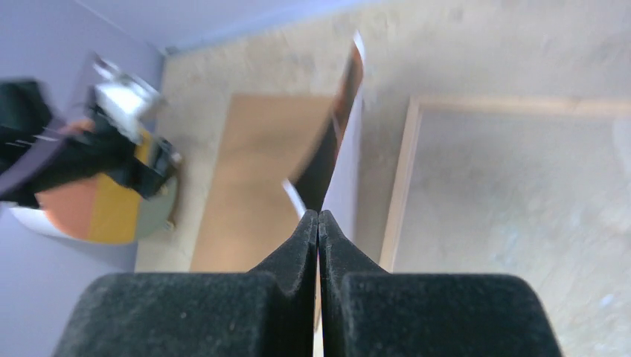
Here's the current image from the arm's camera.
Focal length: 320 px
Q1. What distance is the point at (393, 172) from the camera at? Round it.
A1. 52 centimeters

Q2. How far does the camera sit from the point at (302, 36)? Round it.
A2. 66 centimeters

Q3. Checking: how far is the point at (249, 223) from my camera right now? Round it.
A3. 63 centimeters

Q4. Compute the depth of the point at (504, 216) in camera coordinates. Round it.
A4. 44 centimeters

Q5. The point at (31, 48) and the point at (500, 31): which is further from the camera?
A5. the point at (31, 48)

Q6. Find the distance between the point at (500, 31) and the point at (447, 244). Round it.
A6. 34 centimeters

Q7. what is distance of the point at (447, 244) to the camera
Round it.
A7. 47 centimeters

